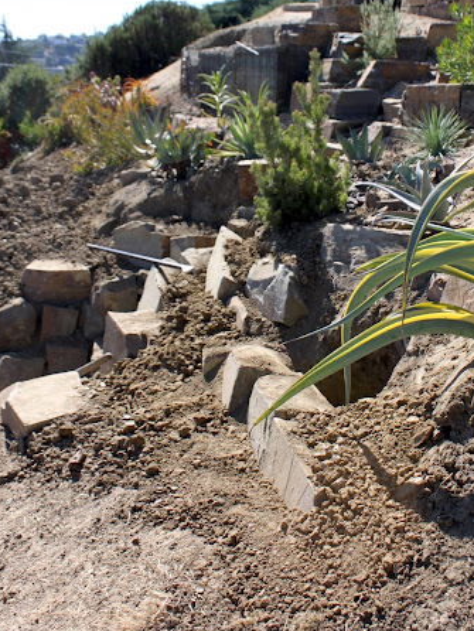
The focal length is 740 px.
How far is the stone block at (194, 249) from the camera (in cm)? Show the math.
Edges: (169, 245), (214, 245)
Actual size ≈ 34.6 cm
Size in pixels = 214 - 169 = 45 px
Depth = focal length × actual size / size in pixels = 740 × 34.6 / 45 = 569.0 cm
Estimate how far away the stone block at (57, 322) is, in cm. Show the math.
Edges: (40, 324), (77, 324)
Actual size ≈ 29.3 cm
Size in pixels = 77 - 40 = 37 px
Depth = focal length × actual size / size in pixels = 740 × 29.3 / 37 = 586.0 cm
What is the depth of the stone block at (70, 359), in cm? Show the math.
Edges: (45, 356), (89, 356)
Actual size ≈ 33.5 cm
Size in pixels = 89 - 45 = 44 px
Depth = focal length × actual size / size in pixels = 740 × 33.5 / 44 = 563.4 cm
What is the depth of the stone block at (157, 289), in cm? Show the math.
Edges: (161, 267), (148, 312)
Actual size ≈ 32.5 cm
Size in pixels = √((161 - 148)² + (312 - 267)²) = 47 px
Depth = focal length × actual size / size in pixels = 740 × 32.5 / 47 = 511.7 cm
